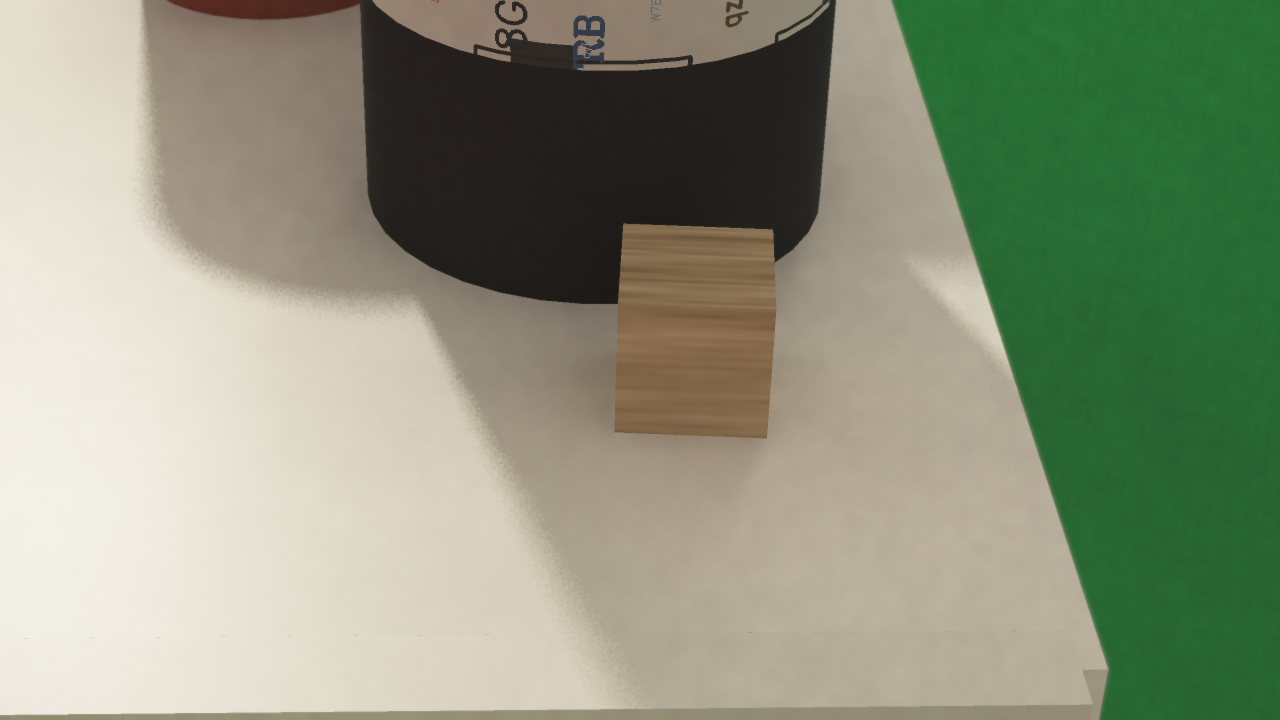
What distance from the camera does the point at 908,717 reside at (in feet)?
0.924

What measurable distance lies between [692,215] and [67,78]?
131mm

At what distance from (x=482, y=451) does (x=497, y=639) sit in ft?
0.135

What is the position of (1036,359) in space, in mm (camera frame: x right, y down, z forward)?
(166, 0, 963)

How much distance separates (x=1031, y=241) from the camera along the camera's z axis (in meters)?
0.940

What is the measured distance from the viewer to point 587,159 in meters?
0.342

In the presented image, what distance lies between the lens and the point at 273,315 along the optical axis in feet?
1.151

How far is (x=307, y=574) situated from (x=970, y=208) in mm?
687

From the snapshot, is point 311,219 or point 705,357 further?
point 311,219

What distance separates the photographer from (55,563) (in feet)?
0.983

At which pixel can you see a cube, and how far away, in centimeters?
(695,331), 31.8 centimeters

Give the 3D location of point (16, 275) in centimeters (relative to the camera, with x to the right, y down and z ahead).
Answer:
(-9.7, -1.3, 35.8)

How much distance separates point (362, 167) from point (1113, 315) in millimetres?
584

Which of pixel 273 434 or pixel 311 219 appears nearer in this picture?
pixel 273 434

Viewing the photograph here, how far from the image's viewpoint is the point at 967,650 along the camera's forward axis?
290 mm

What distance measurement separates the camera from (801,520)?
1.023 ft

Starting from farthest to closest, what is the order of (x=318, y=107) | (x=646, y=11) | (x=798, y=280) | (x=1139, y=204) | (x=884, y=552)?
(x=1139, y=204) → (x=318, y=107) → (x=798, y=280) → (x=646, y=11) → (x=884, y=552)

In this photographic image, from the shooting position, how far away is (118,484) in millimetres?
314
